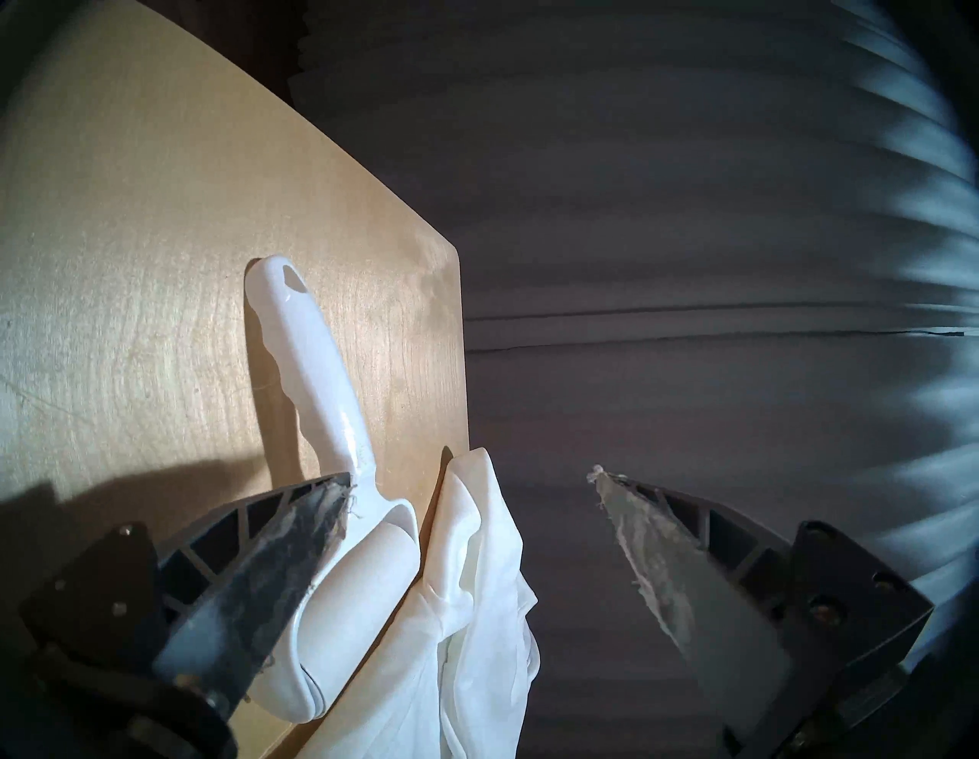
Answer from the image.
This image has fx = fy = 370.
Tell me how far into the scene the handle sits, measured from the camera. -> approx. 145 millimetres
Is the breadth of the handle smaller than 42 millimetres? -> yes
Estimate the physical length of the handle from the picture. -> approx. 101 millimetres
